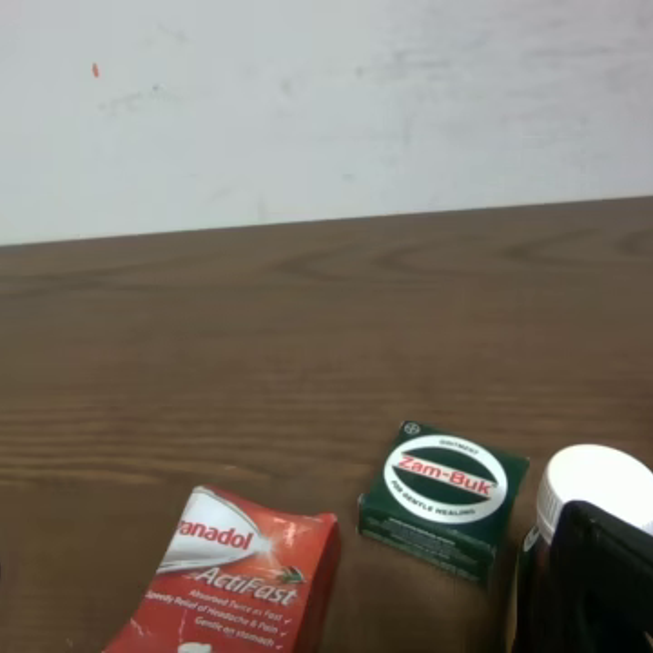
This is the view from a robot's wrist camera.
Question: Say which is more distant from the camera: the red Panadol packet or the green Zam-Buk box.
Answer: The farther one is the green Zam-Buk box.

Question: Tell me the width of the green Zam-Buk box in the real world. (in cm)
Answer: Around 6.0 centimeters, I'd say.

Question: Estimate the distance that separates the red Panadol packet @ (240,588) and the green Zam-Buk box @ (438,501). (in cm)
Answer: It's about 9.9 centimeters.

